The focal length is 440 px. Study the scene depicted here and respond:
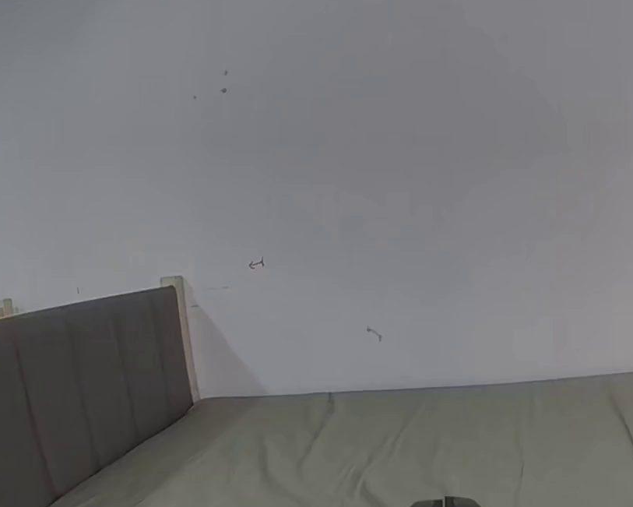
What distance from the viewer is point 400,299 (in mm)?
1226

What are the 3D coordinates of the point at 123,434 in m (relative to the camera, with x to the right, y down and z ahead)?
(-0.488, 0.405, 0.968)

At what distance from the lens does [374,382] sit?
1.242m

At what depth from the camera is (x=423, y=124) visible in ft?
3.961

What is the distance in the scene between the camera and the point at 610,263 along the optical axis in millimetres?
1068

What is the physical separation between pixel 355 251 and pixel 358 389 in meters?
0.403

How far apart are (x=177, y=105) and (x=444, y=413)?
4.035 ft

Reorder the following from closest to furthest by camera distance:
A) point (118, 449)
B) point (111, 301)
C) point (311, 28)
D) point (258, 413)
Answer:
point (118, 449) < point (111, 301) < point (258, 413) < point (311, 28)

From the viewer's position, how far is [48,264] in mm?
1538

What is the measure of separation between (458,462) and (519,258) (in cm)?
65.5

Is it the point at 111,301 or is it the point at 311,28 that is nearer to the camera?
the point at 111,301

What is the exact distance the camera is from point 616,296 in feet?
3.484

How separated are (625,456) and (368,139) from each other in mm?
1028

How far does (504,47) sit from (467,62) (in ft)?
0.406

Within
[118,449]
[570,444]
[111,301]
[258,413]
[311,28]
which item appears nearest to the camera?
[570,444]

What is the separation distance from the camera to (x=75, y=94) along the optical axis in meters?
1.504

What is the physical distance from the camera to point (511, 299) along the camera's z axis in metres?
1.144

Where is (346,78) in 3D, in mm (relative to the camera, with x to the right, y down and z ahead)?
(68, -518, 1263)

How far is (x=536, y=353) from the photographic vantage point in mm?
1122

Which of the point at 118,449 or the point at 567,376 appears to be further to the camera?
the point at 567,376

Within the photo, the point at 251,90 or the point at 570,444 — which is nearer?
the point at 570,444

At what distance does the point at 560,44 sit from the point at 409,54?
448 millimetres

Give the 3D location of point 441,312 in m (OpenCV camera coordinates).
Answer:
(0.346, 0.164, 1.196)
